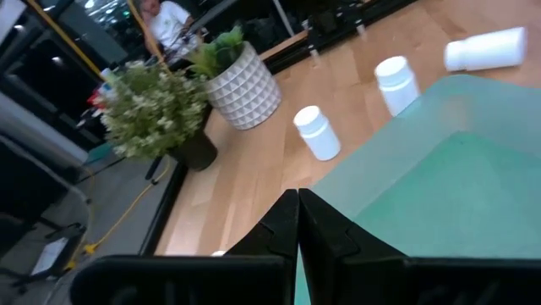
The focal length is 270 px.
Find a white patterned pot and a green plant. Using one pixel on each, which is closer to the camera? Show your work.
White patterned pot: pixel (245, 96), depth ≈ 49.9 cm
Green plant: pixel (155, 106), depth ≈ 40.6 cm
Compare the depths: 40.6 < 49.9
Closer: green plant
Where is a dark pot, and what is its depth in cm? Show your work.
Location: (196, 153)
Edges: (183, 163), (210, 141)
Size in pixels = √((210 − 183)² + (163 − 141)²) = 35 px
Real size ≈ 6.5 cm
Depth = focal length × real size / size in pixels = 270 × 6.5 / 35 = 50.1 cm
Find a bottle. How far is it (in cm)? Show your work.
Location: (493, 50)
Edges: (483, 34), (489, 68)
Size in pixels = √((489 − 483)² + (68 − 34)²) = 35 px
Real size ≈ 3.9 cm
Depth = focal length × real size / size in pixels = 270 × 3.9 / 35 = 30.1 cm
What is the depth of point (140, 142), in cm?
43.0
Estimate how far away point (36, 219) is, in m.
2.95
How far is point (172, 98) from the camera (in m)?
0.42
